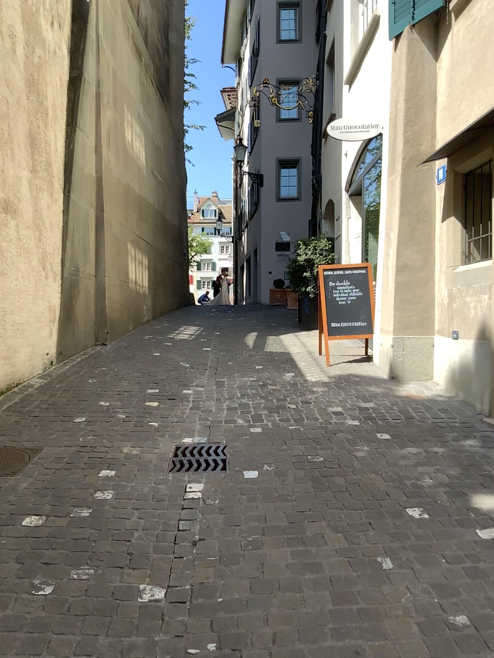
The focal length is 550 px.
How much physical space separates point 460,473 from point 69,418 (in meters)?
2.90

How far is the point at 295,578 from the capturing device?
2.30 meters

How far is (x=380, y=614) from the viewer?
6.78ft

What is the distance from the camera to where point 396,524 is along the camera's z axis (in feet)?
8.87

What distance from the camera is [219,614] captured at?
6.87 ft

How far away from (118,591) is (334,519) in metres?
1.11

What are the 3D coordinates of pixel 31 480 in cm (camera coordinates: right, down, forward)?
(-127, 90, 320)

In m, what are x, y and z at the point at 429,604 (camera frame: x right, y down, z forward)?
(0.70, 1.07, 2.11)

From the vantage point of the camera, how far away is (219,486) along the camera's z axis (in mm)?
3197

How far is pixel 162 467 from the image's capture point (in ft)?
11.3

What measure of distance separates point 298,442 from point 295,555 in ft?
4.76

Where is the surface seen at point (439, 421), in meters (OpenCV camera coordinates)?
(1.49, 0.73, 4.25)

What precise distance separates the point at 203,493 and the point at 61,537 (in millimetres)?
808

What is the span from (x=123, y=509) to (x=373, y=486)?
1398 mm

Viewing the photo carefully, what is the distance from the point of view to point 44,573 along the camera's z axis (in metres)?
2.30

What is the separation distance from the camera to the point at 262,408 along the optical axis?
4684 millimetres

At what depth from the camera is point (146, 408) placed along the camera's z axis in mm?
4672
